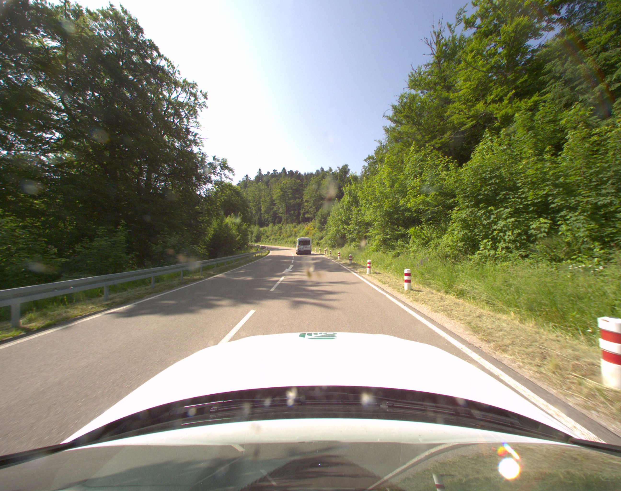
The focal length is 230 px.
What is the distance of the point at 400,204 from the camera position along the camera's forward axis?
16.4 meters

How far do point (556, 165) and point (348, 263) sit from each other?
39.3 feet

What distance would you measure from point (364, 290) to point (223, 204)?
58.2 m

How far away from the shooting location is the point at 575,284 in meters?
4.34

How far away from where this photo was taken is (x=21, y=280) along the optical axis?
22.7 feet

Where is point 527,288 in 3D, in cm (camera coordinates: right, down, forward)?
(473, 96, 516)

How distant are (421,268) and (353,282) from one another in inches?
132

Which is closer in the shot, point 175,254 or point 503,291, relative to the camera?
point 503,291

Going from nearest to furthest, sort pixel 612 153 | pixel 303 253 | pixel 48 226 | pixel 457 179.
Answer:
pixel 612 153
pixel 457 179
pixel 48 226
pixel 303 253

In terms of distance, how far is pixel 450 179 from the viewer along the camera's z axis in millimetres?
9279

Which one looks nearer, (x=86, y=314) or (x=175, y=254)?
(x=86, y=314)

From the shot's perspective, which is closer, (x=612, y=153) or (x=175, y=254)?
(x=612, y=153)

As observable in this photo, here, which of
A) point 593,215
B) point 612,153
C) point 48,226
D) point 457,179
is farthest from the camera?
point 48,226

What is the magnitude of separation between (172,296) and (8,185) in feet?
49.8

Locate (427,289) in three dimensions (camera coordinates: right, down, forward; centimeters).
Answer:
(371, 147, 769)

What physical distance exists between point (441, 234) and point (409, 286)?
717cm

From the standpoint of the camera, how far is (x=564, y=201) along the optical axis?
6373 millimetres

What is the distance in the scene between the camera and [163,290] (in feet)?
27.5

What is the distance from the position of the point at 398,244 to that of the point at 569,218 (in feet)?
30.7

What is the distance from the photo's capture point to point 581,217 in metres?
6.57

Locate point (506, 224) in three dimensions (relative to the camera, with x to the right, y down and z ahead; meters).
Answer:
(6.62, -0.67, 8.02)

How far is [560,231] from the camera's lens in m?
7.39

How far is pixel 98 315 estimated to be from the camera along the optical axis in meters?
5.33
